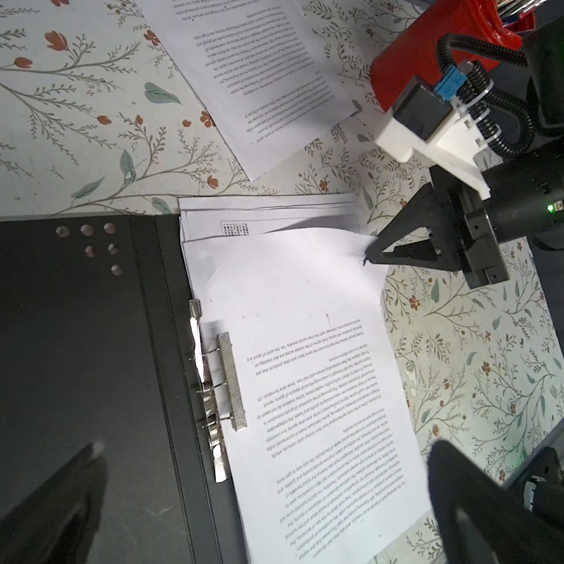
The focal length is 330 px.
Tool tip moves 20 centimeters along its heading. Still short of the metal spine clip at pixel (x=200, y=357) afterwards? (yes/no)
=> no
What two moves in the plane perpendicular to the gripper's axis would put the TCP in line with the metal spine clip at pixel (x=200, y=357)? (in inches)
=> left: 2.0 inches / down: 3.3 inches
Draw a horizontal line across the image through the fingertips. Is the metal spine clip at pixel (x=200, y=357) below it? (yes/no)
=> no
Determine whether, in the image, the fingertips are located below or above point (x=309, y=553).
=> above
